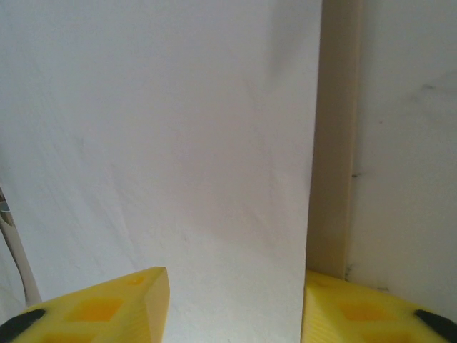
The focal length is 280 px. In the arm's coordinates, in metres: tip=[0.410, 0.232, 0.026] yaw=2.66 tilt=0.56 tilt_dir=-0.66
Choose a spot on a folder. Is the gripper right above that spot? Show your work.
Folder: pixel (334, 143)
Spot straight below the gripper: (244, 266)
Error right in the image ~ 0.026 m
Error up in the image ~ 0.048 m
Image right, in the arm's axes = (cos(yaw), sin(yaw)) = (cos(2.66), sin(2.66)) = (-0.886, 0.463)
Image up, in the arm's axes = (-sin(yaw), cos(yaw)) = (-0.463, -0.886)
Move = error right * image right + error up * image up = 0.026 * (-0.886, 0.463) + 0.048 * (-0.463, -0.886) = (-0.045, -0.030) m
Target = tip + move = (0.410, 0.232) + (-0.045, -0.030) = (0.365, 0.202) m
Distance to move = sqrt((-0.045)**2 + (-0.030)**2) = 0.054 m
Lined up (within 0.02 m)? 0.054 >= 0.02, so no
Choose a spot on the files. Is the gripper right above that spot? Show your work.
Files: pixel (178, 143)
Spot straight below the gripper: (244, 266)
Error right in the image ~ -0.027 m
Error up in the image ~ 0.042 m
Image right, in the arm's axes = (cos(yaw), sin(yaw)) = (cos(2.66), sin(2.66)) = (-0.886, 0.463)
Image up, in the arm's axes = (-sin(yaw), cos(yaw)) = (-0.463, -0.886)
Move = error right * image right + error up * image up = -0.027 * (-0.886, 0.463) + 0.042 * (-0.463, -0.886) = (0.004, -0.050) m
Target = tip + move = (0.410, 0.232) + (0.004, -0.050) = (0.414, 0.182) m
Distance to move = sqrt(0.004**2 + (-0.050)**2) = 0.050 m
Lined up (within 0.02 m)? 0.050 >= 0.02, so no
